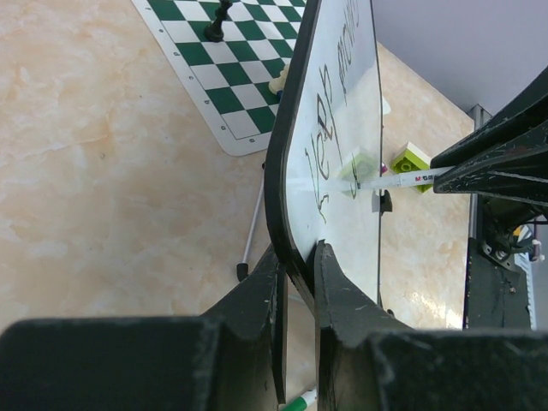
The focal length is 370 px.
(1) How much further along its pointing direction must the tool tip go to reach the level of the board seen at (x=226, y=68)? Tell me briefly.
Solution: Estimated 0.351 m.
(2) lateral offset of the board seen at (x=226, y=68) from the gripper fingers? Answer in a sentence.
Solution: It comes to 0.093 m left.
